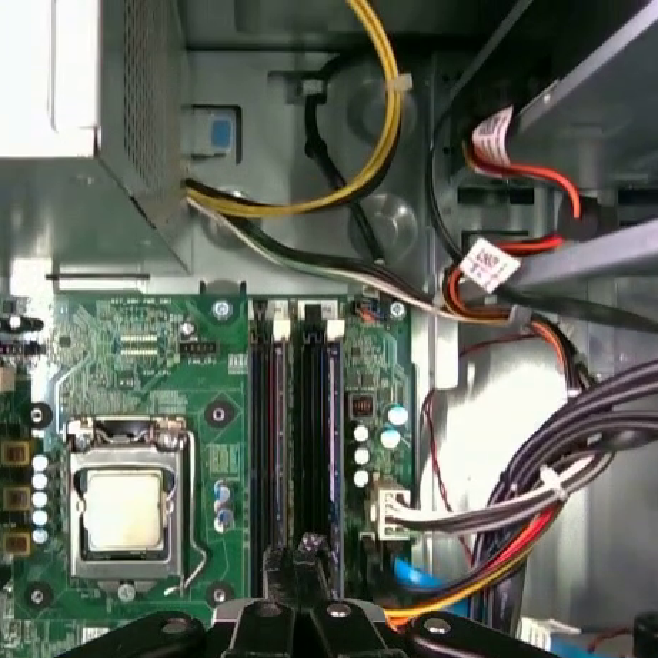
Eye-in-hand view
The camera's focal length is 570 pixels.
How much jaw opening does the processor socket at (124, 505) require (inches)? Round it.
About 2 in, judging by the image.
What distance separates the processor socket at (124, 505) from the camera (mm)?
I'd estimate 228 mm.
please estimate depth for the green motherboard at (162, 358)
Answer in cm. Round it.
The depth is 24 cm.
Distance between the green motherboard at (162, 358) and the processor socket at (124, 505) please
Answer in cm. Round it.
Looks like 6 cm.
